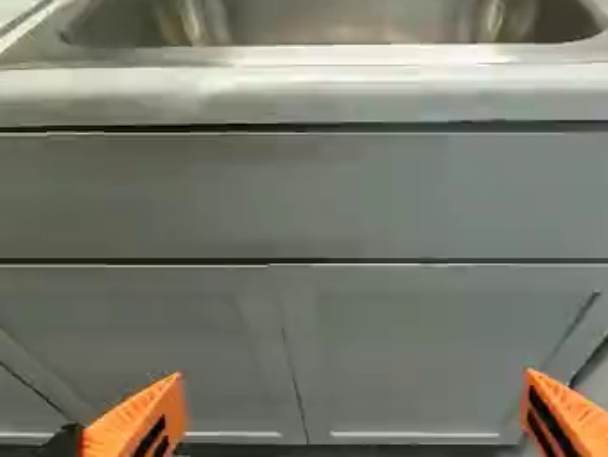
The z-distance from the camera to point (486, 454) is ninety centimetres.
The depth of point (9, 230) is forty-nine centimetres.
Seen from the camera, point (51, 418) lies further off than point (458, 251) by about forty-two centimetres.
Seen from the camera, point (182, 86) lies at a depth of thirty-seven centimetres.
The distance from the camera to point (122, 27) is fifty-six centimetres.
